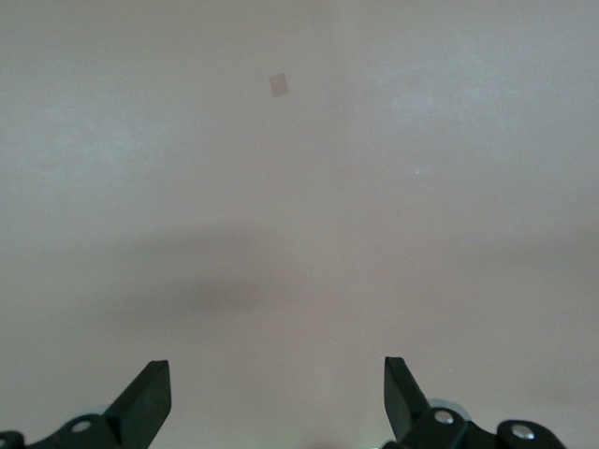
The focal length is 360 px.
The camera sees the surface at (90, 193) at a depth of 58 centimeters.
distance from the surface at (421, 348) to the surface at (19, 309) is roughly 69 centimeters
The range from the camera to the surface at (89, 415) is 11 centimeters.
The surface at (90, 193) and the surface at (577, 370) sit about 86 centimeters from each other.
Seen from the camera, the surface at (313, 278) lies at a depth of 59 centimeters.
